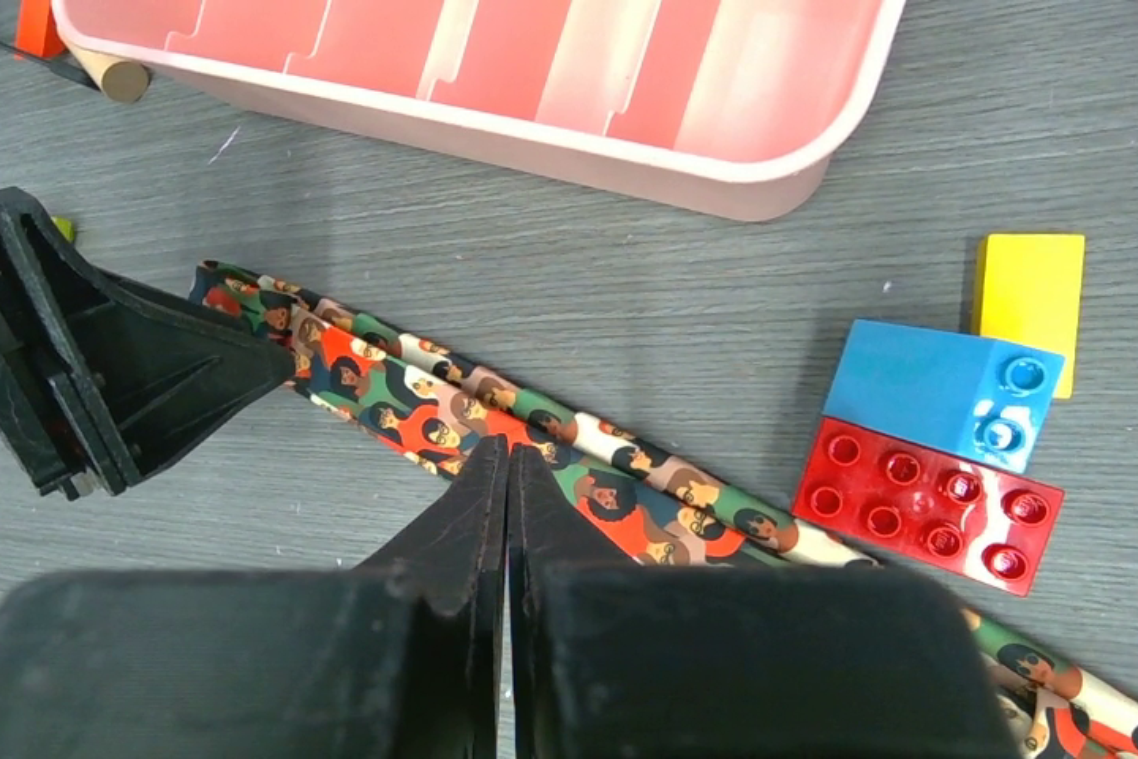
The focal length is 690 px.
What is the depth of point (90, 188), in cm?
37.9
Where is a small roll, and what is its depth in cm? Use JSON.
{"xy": [124, 94], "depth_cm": 36.1}
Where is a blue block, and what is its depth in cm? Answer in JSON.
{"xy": [952, 391], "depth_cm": 18.0}
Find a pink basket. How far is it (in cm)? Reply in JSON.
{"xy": [686, 103], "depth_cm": 25.7}
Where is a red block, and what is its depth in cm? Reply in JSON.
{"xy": [909, 498], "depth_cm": 19.5}
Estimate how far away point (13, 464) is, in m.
0.395
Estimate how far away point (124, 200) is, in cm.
36.9
